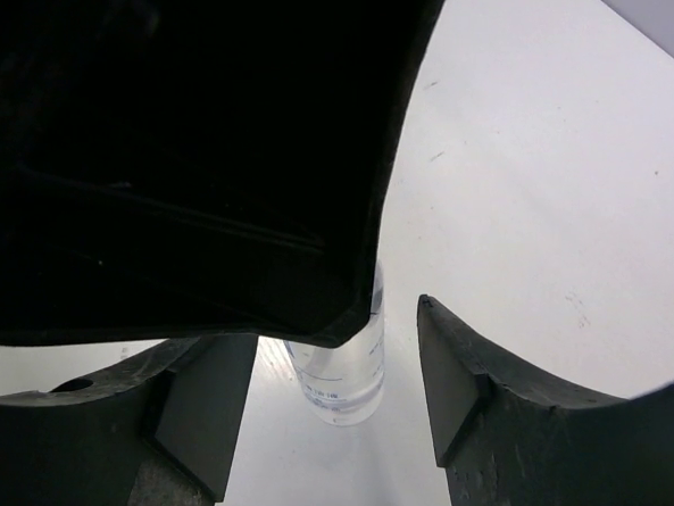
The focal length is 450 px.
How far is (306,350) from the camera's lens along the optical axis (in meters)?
0.14

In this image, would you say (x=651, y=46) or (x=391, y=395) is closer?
(x=391, y=395)

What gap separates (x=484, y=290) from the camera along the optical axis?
0.34 m

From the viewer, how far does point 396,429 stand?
0.30 metres

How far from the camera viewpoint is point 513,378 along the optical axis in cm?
8.0

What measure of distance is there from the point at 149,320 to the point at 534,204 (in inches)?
14.71

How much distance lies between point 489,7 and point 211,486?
1.788 feet

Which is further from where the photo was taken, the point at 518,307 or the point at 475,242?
the point at 475,242

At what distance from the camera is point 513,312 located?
1.101 ft

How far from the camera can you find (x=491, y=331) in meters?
0.33

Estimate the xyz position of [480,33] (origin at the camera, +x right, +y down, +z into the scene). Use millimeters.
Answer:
(154, -236, 469)

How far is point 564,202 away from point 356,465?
27.6 cm

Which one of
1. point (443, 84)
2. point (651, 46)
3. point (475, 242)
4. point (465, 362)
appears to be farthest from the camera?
point (651, 46)

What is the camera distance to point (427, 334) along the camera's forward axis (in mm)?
125

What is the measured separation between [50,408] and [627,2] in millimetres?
638

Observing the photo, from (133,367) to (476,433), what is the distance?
6.5 cm

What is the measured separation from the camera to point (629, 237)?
14.55 inches

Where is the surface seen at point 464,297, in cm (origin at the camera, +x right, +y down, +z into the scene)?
(9.8, 3.4, 33.9)

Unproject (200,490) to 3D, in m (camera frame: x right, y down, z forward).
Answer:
(-0.029, 0.051, 0.097)

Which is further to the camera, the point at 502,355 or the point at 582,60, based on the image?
the point at 582,60

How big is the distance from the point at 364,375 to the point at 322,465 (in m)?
0.16

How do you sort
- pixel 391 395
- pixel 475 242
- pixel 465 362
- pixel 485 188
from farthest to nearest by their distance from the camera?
pixel 485 188 → pixel 475 242 → pixel 391 395 → pixel 465 362

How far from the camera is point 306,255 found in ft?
0.25
